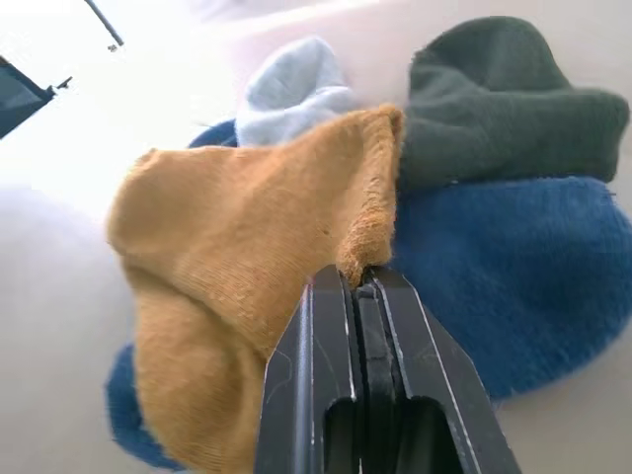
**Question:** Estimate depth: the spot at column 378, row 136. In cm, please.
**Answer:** 11.7 centimetres.

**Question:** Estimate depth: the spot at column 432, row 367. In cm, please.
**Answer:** 6.0 centimetres.

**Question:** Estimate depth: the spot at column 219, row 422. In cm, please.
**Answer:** 10.0 centimetres.

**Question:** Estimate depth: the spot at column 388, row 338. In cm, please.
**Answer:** 6.6 centimetres.

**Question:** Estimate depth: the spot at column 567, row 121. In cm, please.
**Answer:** 13.1 centimetres.

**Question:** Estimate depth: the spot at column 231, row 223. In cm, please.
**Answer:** 13.6 centimetres.

